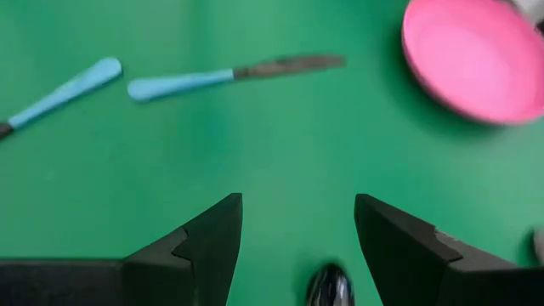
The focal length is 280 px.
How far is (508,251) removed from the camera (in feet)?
0.87

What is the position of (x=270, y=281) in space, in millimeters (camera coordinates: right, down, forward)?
(-2, 103, 221)

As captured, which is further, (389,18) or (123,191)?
(389,18)

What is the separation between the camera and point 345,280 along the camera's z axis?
0.21m

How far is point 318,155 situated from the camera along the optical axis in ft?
0.88

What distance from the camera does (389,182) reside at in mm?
270

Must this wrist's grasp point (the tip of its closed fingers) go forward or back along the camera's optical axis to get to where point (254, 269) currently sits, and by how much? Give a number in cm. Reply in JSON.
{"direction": "forward", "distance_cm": 11.3}

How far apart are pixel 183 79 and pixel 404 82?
0.809 feet

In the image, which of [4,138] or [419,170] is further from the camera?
[419,170]

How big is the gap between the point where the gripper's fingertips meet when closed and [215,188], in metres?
0.14

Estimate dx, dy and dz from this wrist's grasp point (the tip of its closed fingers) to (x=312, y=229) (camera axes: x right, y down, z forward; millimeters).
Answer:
(24, 48, 132)

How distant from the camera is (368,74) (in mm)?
315

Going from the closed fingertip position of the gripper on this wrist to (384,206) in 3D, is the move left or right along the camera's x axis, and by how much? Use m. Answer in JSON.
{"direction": "right", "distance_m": 0.027}

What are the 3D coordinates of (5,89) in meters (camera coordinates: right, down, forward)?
(-0.235, -0.057, 0.240)

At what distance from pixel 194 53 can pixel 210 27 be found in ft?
0.13

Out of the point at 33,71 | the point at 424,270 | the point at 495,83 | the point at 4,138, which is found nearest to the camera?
the point at 424,270

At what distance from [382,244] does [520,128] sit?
14.11 inches

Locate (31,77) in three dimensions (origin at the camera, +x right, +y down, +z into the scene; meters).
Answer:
(-0.220, -0.070, 0.248)

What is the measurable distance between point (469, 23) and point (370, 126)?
225 millimetres

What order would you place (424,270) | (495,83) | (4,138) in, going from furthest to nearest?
1. (495,83)
2. (4,138)
3. (424,270)

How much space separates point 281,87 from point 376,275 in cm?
22.9

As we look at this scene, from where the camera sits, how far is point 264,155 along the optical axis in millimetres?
259

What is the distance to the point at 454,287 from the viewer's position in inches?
2.19

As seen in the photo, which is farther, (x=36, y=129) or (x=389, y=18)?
(x=389, y=18)

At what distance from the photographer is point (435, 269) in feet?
0.20

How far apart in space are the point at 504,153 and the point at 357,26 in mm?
224

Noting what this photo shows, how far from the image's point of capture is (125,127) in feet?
0.81
